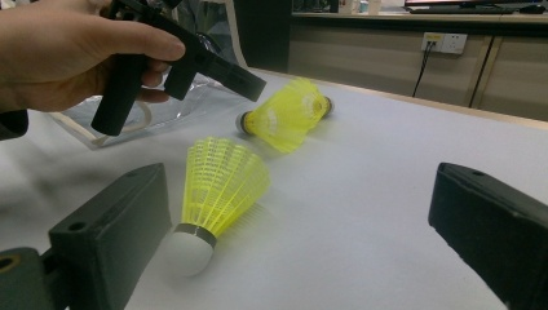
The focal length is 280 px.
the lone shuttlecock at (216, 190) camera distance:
17.9 cm
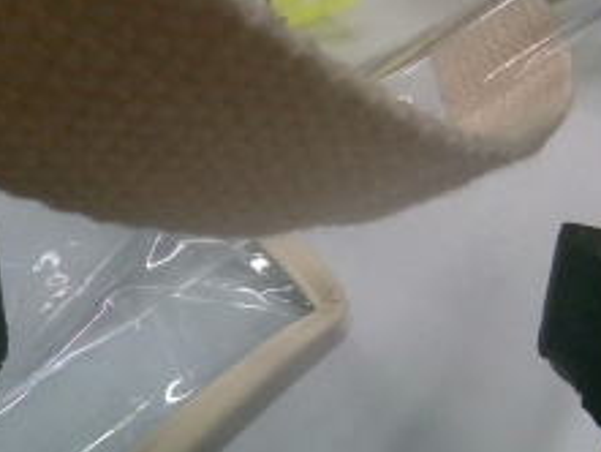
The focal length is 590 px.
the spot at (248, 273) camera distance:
18.5 cm
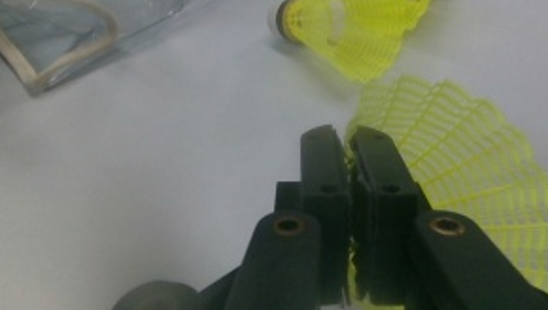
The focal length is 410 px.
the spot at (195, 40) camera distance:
28.8 cm
